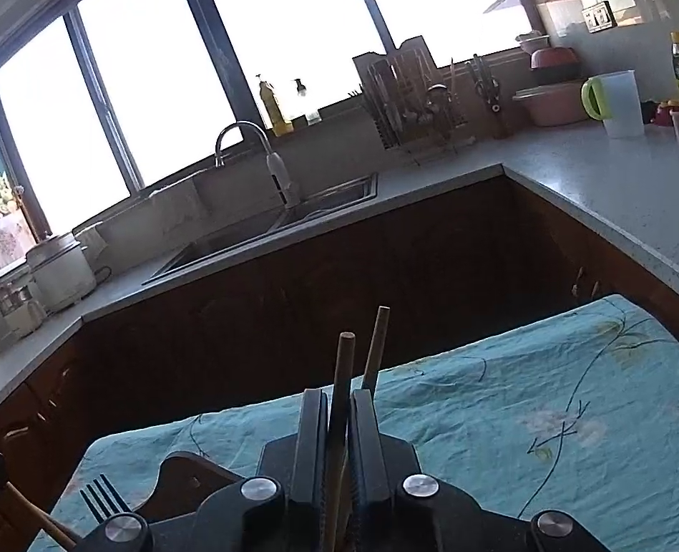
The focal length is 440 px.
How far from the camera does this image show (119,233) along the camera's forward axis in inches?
70.90

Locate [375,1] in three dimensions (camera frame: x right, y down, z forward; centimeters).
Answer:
(15.0, -112.4, 154.8)

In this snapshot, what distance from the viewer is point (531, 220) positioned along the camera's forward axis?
0.95 metres

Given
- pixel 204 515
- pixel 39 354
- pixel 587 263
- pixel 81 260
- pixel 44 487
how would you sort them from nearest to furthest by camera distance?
pixel 204 515
pixel 587 263
pixel 44 487
pixel 39 354
pixel 81 260

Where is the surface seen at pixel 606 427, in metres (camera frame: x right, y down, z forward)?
(0.223, 0.124, 0.303)

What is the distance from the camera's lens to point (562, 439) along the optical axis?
1.031 ft

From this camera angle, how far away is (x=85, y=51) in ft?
5.50

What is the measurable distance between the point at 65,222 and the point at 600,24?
8.316 feet

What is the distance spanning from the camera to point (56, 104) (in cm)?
178.4

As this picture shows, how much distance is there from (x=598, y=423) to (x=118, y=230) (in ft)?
6.38

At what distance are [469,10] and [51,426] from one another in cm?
212.6

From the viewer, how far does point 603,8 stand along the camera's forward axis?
1007 mm

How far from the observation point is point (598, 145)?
0.89 metres

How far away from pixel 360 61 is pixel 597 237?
113.0 centimetres

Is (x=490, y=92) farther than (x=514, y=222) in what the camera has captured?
Yes

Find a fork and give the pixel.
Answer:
(104, 499)

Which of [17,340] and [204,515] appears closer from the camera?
[204,515]

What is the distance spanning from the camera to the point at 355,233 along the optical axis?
1.16 meters
